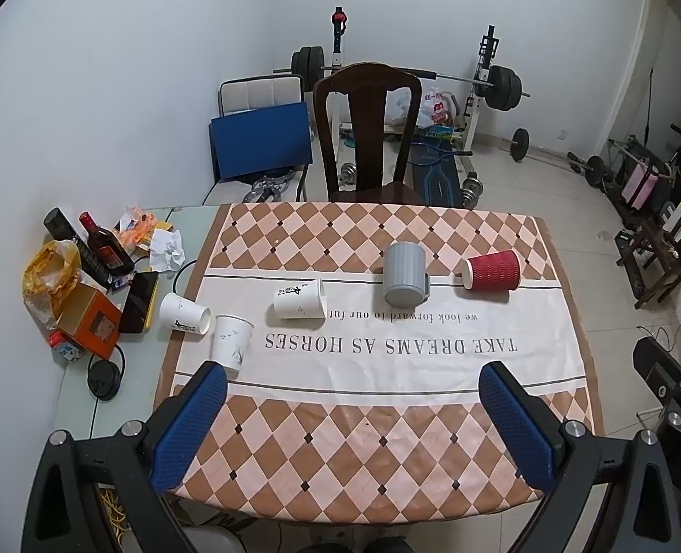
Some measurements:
1. Check: the point at 383,501 nearer than 60 cm to camera? Yes or no?
yes
2. What distance is the point at 532,343 from the camera at in cm? Just the number.
50.2
3. So how far is the point at 332,498 from the point at 166,447 in cm? Just the number.
41.0
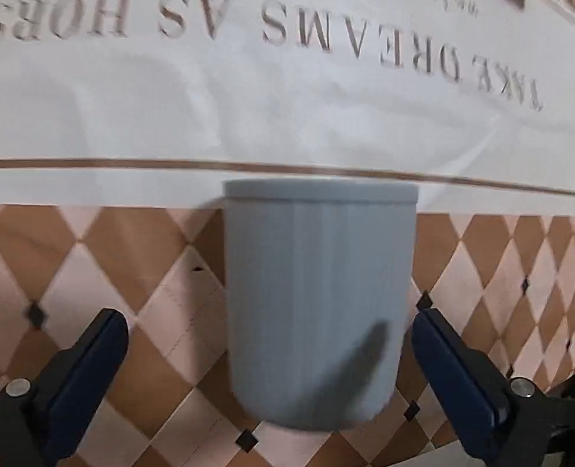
4. Check: the point at 515,180 nearer than 40 cm to camera? Yes or no?
yes
5. What distance is the point at 305,437 from the camera at in cm? Just the number.
20.8
6. So how far is the point at 206,396 from the point at 505,48 in cm? Just the number.
34.8
